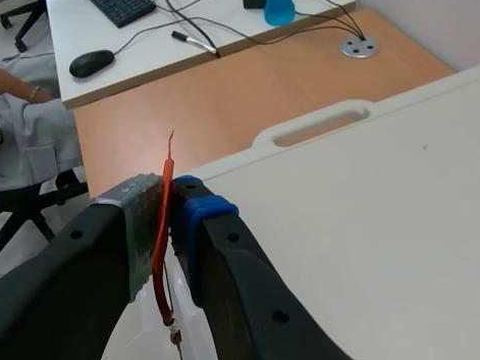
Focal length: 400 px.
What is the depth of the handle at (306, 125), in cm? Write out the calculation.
Actual span ~ 13.3 cm
Edges: (253, 143), (373, 103)
Apparent span = sqrt((373 - 253)**2 + (143 - 103)**2) = 126 px
Depth = focal length * actual span / apparent span = 400 * 13.3 / 126 = 42.2 cm
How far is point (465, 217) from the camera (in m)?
0.32
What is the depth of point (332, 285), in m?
0.30
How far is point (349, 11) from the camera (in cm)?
88.5
